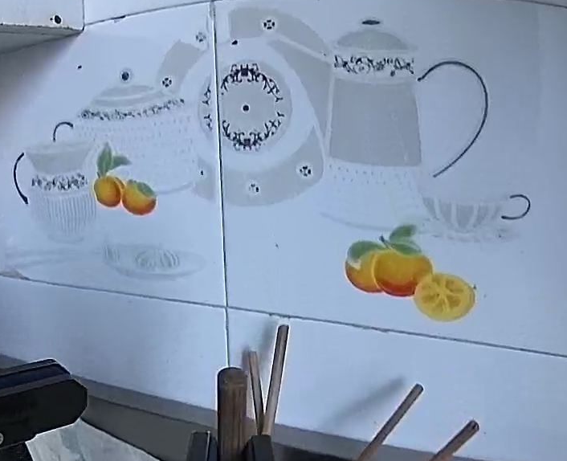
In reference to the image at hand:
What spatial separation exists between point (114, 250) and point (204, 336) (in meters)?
0.115

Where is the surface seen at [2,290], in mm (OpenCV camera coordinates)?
(-325, 60, 503)

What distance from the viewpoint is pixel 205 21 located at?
35.6 cm

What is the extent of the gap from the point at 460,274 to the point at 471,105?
0.121 m

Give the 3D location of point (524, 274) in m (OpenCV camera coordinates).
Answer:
(0.176, 0.025, 0.329)

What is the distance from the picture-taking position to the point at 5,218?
471mm

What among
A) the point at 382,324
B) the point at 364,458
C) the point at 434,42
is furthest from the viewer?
the point at 382,324

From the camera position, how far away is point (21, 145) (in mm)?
438

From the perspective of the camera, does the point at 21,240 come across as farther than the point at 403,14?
Yes

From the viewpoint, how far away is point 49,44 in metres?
0.400

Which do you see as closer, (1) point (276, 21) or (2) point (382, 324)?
(1) point (276, 21)

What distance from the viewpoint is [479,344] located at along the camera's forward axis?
351mm

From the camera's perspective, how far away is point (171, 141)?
1.279ft

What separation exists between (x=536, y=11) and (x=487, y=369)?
268 mm

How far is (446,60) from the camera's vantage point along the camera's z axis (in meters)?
0.314

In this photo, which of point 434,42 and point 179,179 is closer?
point 434,42

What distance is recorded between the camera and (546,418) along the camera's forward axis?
1.128 feet

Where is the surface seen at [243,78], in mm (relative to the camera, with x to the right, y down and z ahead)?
(-27, -116, 360)

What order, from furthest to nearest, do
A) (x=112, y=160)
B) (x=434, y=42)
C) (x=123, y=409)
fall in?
1. (x=123, y=409)
2. (x=112, y=160)
3. (x=434, y=42)

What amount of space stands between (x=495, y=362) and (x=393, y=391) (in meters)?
0.089

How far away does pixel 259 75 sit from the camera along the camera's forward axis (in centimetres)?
35.5

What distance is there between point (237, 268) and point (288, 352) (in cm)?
8.3

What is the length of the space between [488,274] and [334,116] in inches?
6.21
